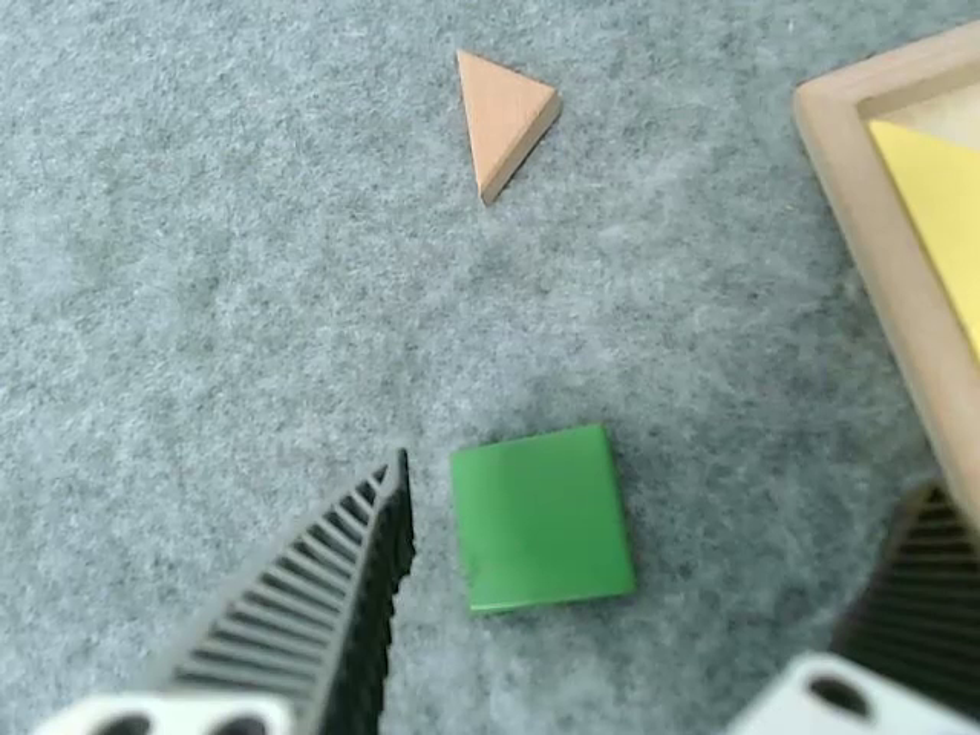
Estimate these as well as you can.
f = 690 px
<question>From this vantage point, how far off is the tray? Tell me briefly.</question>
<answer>Its depth is about 14.0 cm.</answer>
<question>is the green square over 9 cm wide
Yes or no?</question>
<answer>No.</answer>
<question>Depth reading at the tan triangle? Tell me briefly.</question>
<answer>Roughly 17.8 cm from the viewpoint.</answer>
